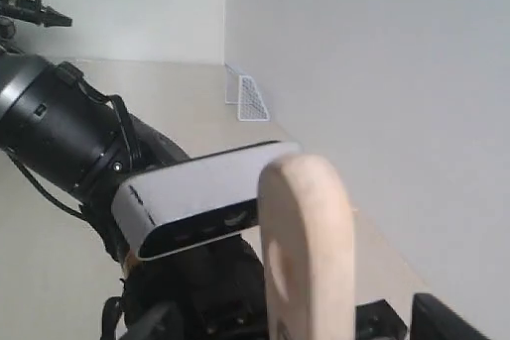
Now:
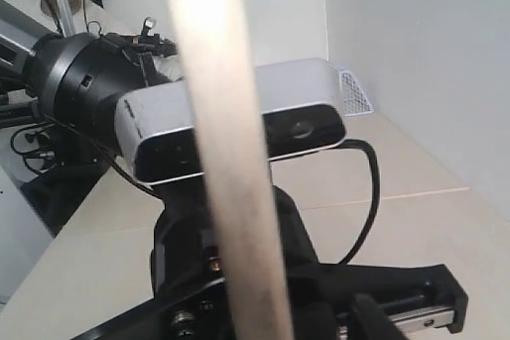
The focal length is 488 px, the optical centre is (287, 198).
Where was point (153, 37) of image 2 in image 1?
[33, 2]
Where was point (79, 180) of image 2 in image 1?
out of view
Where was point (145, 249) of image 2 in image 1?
[19, 251]
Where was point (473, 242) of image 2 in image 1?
[363, 263]
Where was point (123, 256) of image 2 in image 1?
out of view
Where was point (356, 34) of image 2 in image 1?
[257, 40]
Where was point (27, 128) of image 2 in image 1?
out of view
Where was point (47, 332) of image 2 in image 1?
out of view
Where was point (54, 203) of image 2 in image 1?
out of view
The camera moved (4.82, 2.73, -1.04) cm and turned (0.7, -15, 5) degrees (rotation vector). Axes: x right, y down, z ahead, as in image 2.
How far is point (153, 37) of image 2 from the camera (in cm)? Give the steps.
In image 1: (33, 2)
Lens distortion: small
Without the rotation = (33, 2) rotated by (-0.7, 15, -5) degrees = (166, 42)
Disparity in x = 166 − 153 = 13 px
Pixels from centre = 166 − 287 = -121 px
Depth = (focal length × move right − pixels from centre × move ahead) ÷ disparity = (488 × 4.82 − (-121) × (-1.04)) ÷ 13 = (2352.16 − 125.84) ÷ 13 = 2226.32 ÷ 13 = 171.3 cm
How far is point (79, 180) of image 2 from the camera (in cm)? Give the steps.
In image 1: out of view, so can't triangulate
Depth ≈ 117.5 cm
